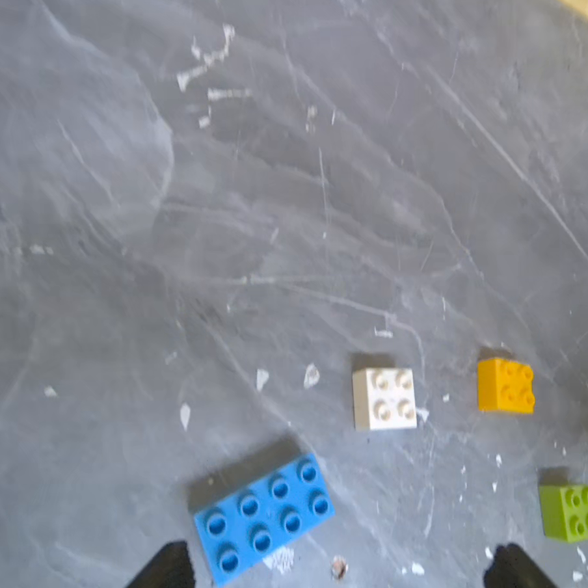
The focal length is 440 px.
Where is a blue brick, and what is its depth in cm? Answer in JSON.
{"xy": [272, 510], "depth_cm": 20.8}
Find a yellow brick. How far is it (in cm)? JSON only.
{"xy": [506, 377], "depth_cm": 28.9}
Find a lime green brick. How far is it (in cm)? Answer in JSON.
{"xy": [571, 518], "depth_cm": 28.7}
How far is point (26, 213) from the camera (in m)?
0.209
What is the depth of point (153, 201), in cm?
23.7
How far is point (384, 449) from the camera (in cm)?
26.2
